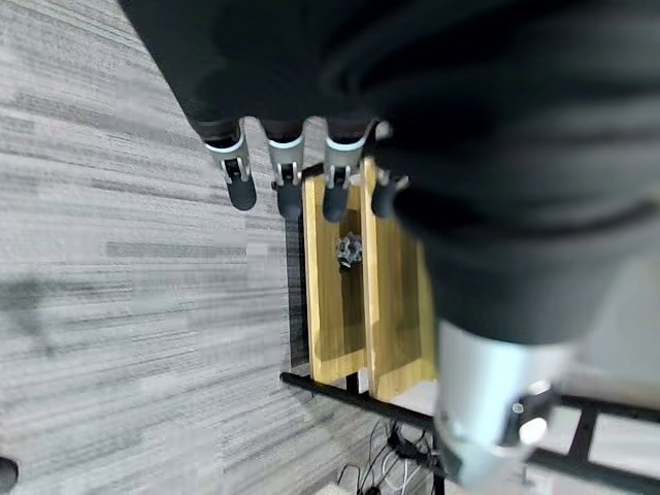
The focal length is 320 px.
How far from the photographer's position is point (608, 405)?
609 mm

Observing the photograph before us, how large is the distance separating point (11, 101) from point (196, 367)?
56.0cm

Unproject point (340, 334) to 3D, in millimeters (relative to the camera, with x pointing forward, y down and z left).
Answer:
(910, 193, -5)

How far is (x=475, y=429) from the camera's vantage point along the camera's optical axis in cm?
6.8

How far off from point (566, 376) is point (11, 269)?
99.5cm

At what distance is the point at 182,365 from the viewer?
27.06 inches

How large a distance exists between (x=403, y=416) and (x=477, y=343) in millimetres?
646

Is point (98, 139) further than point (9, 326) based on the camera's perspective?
Yes

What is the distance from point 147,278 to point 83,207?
0.163 m

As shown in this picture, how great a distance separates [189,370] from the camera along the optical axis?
0.699m

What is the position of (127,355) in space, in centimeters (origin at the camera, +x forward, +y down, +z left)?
(61.0, 16.8, 39.9)

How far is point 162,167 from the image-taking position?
2.128ft

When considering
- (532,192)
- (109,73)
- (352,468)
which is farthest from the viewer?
(352,468)

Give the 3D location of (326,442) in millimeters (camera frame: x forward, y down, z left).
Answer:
(1038, 566, 41)

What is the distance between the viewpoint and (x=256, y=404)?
830mm

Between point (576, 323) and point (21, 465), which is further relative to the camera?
point (21, 465)

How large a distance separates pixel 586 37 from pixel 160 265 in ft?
2.386

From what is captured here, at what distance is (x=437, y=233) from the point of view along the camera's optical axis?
0.057m

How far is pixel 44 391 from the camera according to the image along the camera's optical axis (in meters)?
0.518

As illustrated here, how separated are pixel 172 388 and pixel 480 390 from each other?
751 millimetres

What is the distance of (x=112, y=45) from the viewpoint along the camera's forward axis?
0.577 meters

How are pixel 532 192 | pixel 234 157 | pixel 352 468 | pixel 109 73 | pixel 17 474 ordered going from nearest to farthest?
pixel 532 192
pixel 234 157
pixel 17 474
pixel 109 73
pixel 352 468

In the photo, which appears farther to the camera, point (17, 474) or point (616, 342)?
point (616, 342)
